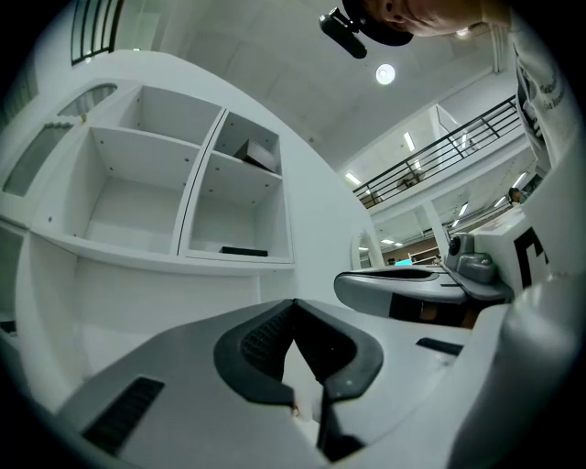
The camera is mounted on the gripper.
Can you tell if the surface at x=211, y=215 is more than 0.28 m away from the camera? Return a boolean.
true
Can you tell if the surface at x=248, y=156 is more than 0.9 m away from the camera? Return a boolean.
false
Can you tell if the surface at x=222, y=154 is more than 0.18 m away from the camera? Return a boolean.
true
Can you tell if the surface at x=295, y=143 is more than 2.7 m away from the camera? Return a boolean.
false
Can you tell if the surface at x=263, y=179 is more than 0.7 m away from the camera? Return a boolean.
false
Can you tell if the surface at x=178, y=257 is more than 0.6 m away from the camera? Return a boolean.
false
